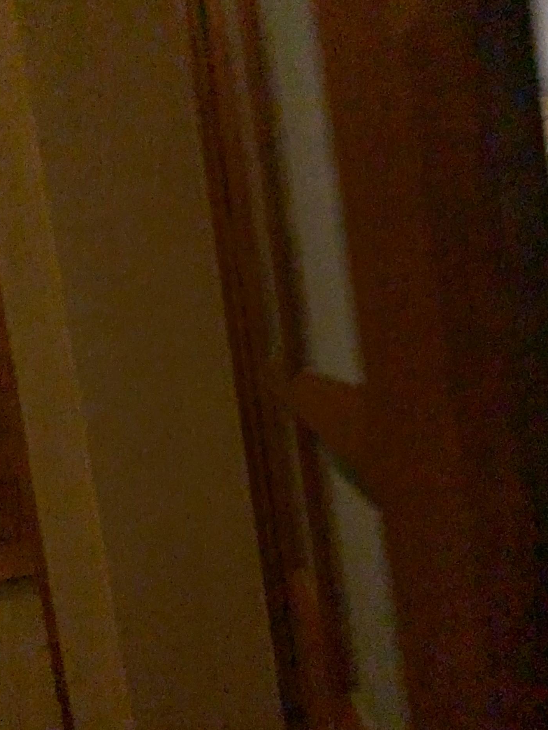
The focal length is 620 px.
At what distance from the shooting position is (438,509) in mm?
225

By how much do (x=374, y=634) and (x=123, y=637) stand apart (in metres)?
0.85

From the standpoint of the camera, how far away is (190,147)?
1317 mm

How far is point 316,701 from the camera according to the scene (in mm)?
1254

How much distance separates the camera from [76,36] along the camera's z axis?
131 cm

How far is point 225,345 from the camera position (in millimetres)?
1331

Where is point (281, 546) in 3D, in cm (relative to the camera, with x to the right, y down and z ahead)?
(1, 32, 111)

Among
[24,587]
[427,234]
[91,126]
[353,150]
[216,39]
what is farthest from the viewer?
[24,587]

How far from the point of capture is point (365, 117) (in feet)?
0.66

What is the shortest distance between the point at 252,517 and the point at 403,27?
111 cm

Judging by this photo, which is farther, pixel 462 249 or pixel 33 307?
pixel 33 307

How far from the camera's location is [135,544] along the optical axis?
1380 mm

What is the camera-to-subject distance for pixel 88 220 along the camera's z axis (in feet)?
4.36

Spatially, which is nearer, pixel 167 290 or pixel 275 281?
pixel 275 281

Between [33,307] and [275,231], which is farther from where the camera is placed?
[33,307]

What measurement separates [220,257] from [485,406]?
90cm

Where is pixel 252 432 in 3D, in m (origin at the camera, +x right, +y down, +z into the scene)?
(-0.04, 0.13, 1.16)

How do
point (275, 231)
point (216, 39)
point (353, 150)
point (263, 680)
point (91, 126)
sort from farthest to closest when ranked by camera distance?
point (263, 680)
point (91, 126)
point (216, 39)
point (275, 231)
point (353, 150)

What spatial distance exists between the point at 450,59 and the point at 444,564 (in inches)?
7.3

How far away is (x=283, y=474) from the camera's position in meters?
1.11

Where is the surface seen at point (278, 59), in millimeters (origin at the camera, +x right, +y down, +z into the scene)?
(5, -372, 755)

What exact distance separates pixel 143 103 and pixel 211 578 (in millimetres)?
1050

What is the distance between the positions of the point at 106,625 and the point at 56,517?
0.28 m
